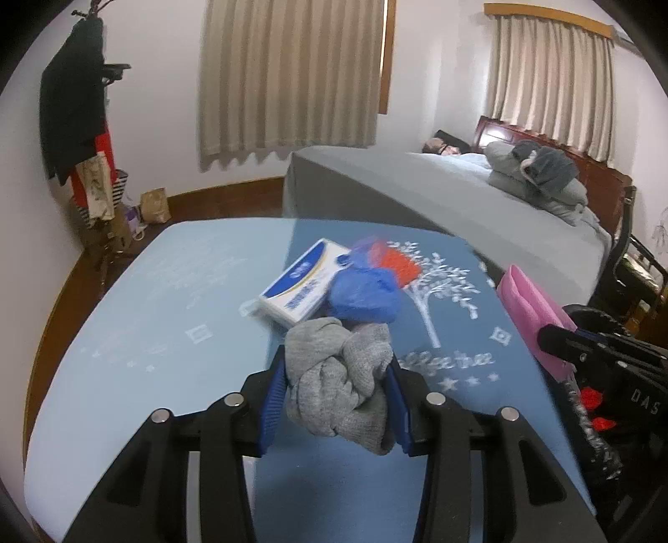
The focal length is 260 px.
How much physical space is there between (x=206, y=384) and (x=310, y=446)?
0.345ft

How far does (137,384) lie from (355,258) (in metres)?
0.250

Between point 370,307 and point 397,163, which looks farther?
point 397,163

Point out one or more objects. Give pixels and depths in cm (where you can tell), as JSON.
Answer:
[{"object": "grey bed", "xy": [417, 188], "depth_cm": 90.7}, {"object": "blue tablecloth", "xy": [166, 317], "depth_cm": 24.8}, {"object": "white-and-blue box", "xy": [301, 284], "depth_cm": 24.9}, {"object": "coat stand", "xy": [79, 117]}, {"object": "person", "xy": [439, 148], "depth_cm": 234.2}, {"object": "balled grey sock", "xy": [334, 388], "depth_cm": 9.6}]

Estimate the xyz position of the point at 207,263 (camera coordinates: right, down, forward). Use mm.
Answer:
(-182, -30, 337)

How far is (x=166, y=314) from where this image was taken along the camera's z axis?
25.2 centimetres

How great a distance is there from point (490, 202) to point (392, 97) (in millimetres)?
1861

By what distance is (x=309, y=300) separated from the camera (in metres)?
0.237

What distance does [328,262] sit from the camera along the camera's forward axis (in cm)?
26.5

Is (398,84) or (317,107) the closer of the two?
(317,107)

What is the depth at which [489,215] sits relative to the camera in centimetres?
75.8

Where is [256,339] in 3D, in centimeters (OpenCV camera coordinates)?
(-7.7, 5.4, 24.2)

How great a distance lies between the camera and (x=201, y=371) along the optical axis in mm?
203

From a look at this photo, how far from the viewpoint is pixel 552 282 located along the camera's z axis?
0.460m

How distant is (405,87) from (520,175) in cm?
167.3

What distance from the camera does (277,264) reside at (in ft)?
1.129

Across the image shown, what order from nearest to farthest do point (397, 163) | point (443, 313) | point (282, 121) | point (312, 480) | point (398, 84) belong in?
point (312, 480)
point (443, 313)
point (397, 163)
point (282, 121)
point (398, 84)

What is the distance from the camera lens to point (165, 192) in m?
1.607
